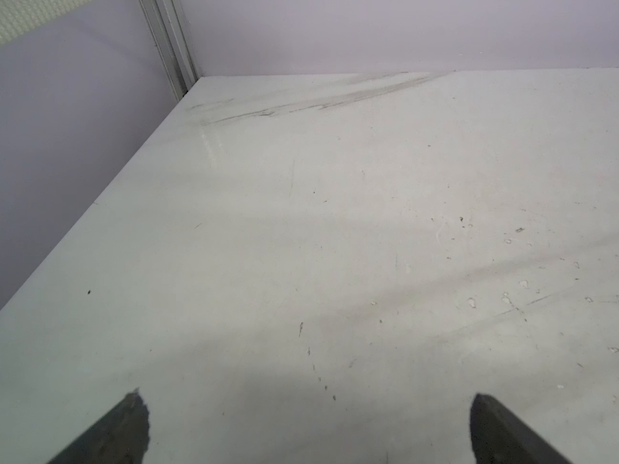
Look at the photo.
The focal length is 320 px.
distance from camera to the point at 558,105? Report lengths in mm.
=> approximately 294 mm
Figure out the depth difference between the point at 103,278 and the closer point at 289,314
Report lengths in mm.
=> approximately 34 mm
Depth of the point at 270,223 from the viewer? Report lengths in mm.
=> approximately 239 mm
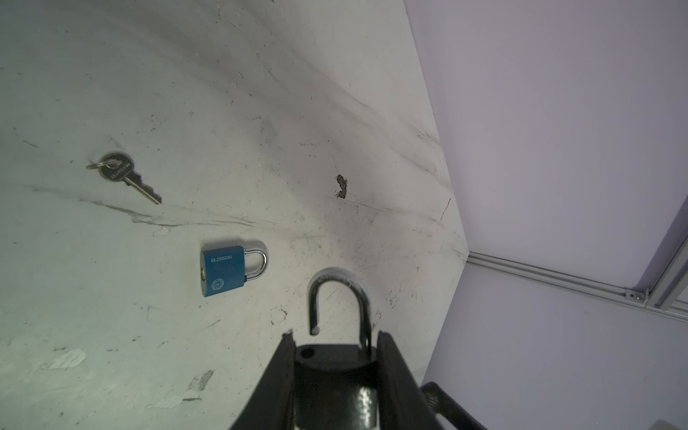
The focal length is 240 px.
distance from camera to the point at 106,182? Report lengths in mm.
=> approximately 166 mm
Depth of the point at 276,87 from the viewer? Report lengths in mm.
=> approximately 245 mm
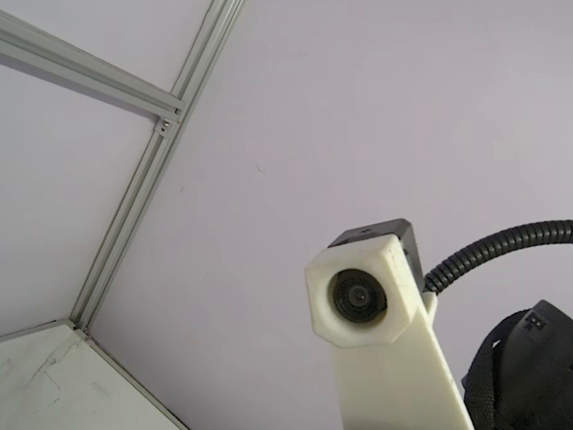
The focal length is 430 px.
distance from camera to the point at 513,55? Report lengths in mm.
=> approximately 584 mm
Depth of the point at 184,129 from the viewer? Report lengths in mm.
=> approximately 717 mm
